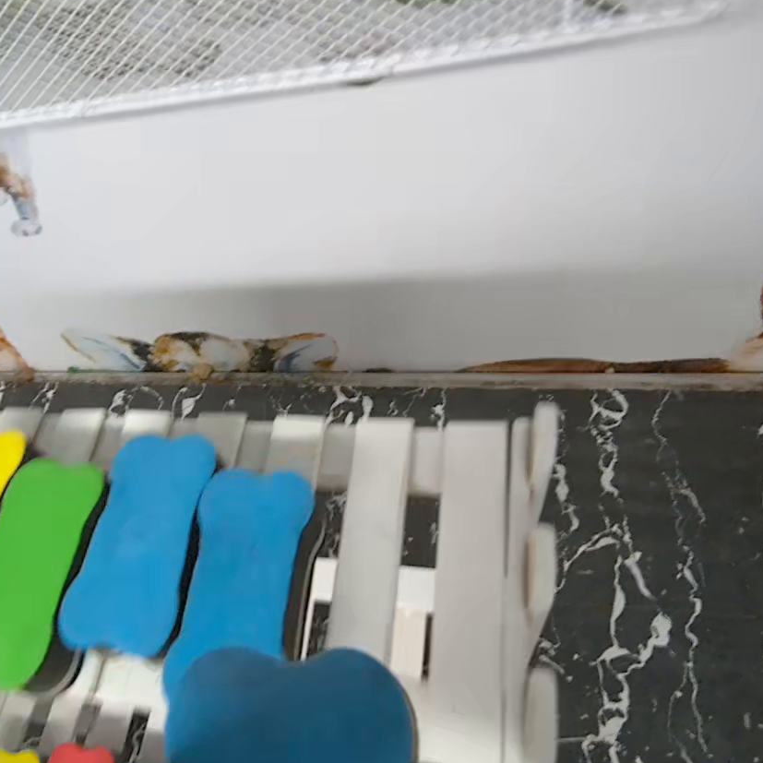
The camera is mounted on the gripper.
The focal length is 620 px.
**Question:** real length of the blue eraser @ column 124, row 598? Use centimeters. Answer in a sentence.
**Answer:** It's 6.7 cm long.

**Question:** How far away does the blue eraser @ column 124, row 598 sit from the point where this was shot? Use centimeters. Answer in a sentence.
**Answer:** That's 18.9 cm.

